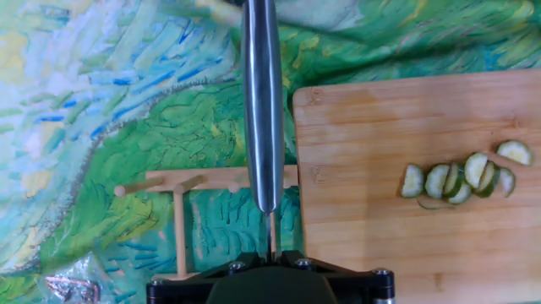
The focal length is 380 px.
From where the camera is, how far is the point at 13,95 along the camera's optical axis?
40.5 cm

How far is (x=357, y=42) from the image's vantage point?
15.18 inches

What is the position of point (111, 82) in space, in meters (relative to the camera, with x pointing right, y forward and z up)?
(-0.171, 0.405, 0.079)

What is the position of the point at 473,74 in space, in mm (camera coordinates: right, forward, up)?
(201, 385, 83)

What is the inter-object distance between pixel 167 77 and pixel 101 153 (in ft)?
0.353

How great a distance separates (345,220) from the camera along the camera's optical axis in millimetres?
392

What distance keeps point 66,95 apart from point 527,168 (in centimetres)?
48.2

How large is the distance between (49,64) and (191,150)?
0.175m

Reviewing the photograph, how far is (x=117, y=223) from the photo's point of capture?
0.409 m

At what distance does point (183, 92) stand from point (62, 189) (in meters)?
0.166

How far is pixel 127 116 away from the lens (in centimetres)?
40.6

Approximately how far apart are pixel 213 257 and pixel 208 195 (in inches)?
2.63

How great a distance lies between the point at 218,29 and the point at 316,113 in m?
0.130

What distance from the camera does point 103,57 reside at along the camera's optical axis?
0.404m

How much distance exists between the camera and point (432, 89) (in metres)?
0.386

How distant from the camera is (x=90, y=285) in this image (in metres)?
0.412

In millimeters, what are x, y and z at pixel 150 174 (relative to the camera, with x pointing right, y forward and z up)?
(-128, 400, -18)

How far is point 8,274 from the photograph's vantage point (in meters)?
0.409
